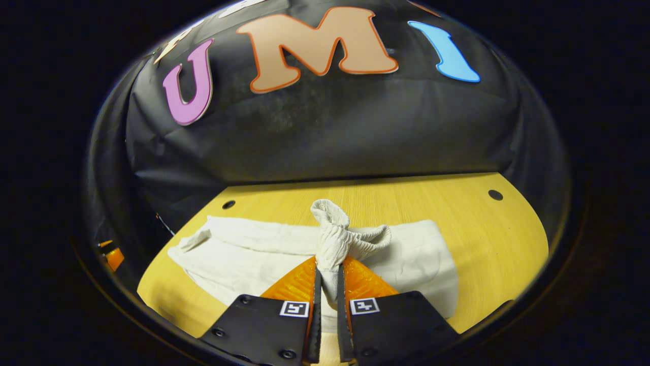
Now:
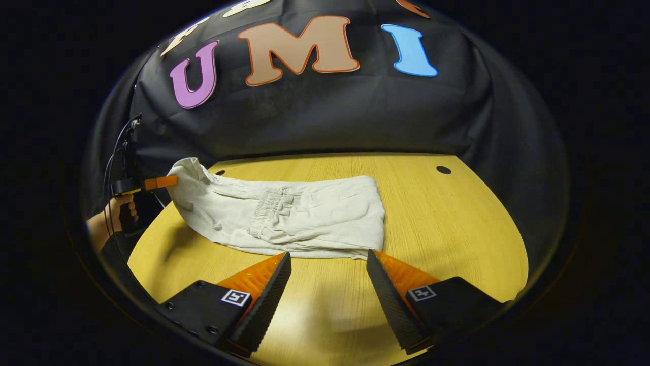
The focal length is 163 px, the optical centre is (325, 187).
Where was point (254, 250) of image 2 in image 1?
hidden
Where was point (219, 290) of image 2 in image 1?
on the gripper
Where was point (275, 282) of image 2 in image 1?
on the gripper
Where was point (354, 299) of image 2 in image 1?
out of view
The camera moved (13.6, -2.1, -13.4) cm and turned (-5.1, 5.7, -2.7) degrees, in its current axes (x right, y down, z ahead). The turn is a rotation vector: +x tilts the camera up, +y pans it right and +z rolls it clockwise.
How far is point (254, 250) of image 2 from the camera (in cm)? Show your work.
In image 1: hidden, so can't triangulate
Depth ≈ 26.6 cm
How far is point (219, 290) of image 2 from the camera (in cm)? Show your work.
In image 1: it moves with the camera, so can't triangulate
Depth ≈ 6.3 cm
